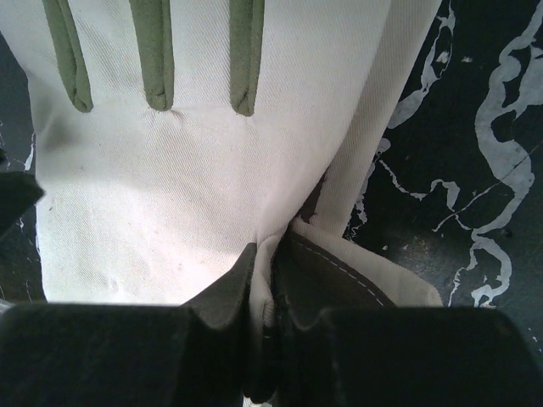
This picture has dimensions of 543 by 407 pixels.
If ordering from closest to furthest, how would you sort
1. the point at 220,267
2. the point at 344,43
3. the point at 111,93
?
the point at 344,43
the point at 111,93
the point at 220,267

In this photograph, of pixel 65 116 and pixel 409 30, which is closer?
pixel 409 30

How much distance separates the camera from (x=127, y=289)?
0.573 ft

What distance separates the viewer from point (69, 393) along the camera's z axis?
0.03 metres

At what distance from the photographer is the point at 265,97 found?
11.7 cm

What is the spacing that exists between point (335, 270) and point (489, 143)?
0.227 ft

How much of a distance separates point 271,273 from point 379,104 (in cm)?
6.9

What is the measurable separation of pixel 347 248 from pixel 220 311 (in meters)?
0.06

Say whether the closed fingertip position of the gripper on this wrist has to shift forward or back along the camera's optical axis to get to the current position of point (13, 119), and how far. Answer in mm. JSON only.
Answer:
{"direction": "forward", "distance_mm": 24}

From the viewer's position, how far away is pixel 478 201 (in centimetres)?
12.2

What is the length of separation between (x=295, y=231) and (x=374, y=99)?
0.06 meters

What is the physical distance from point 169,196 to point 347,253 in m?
0.08

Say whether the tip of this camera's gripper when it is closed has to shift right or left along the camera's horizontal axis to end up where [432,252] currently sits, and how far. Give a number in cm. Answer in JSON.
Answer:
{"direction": "right", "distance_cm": 6.8}

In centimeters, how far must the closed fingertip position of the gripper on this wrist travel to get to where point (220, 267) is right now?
2.5

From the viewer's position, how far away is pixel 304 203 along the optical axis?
0.430 feet

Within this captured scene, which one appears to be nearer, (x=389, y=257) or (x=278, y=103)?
(x=278, y=103)

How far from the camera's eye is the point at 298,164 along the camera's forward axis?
0.405 feet

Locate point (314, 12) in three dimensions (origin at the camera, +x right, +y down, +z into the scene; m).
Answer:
(0.013, -0.059, 0.100)

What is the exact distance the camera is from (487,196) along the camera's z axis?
12.0 centimetres

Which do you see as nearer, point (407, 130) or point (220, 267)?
point (407, 130)

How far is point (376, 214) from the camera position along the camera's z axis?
0.445 feet

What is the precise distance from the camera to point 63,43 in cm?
12.2

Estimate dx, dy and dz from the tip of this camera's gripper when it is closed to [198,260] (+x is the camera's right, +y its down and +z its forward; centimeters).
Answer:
(-3.2, 0.6, 0.8)

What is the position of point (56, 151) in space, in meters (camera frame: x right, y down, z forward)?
(-0.094, -0.024, 0.144)

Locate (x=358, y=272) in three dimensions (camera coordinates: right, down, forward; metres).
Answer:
(0.027, 0.021, 0.104)

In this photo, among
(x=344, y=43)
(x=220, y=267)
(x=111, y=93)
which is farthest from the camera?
(x=220, y=267)

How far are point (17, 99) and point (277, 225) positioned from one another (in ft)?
0.49
